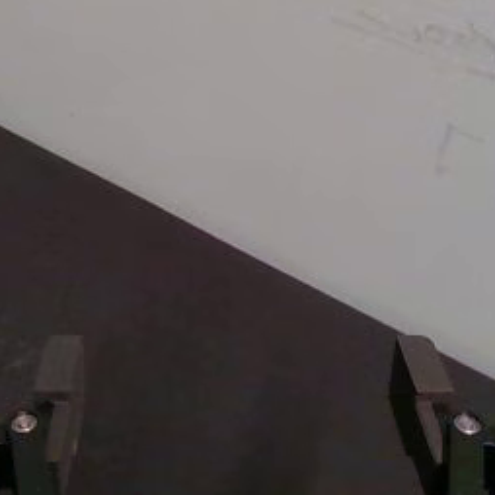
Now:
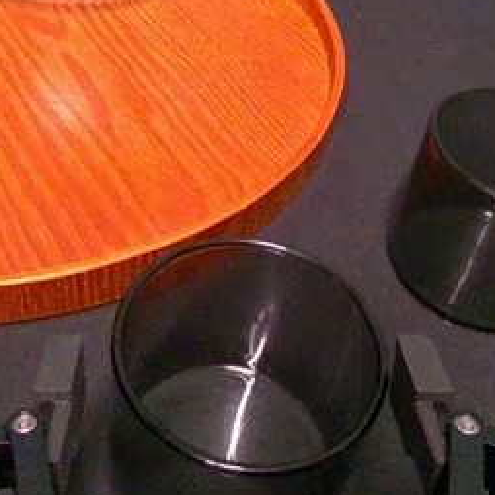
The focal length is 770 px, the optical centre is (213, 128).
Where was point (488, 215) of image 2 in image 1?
out of view
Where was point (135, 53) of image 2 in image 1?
out of view
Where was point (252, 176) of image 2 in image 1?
out of view
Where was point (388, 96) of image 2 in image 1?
out of view
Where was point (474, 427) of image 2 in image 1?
on the gripper
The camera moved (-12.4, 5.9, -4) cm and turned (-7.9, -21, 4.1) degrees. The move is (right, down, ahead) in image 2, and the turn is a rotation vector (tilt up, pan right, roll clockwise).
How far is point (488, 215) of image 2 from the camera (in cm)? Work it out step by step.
In image 1: out of view, so can't triangulate
Depth by eye ~ 24.0 cm
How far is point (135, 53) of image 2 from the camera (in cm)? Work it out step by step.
In image 1: out of view, so can't triangulate
Depth by eye ~ 37.2 cm
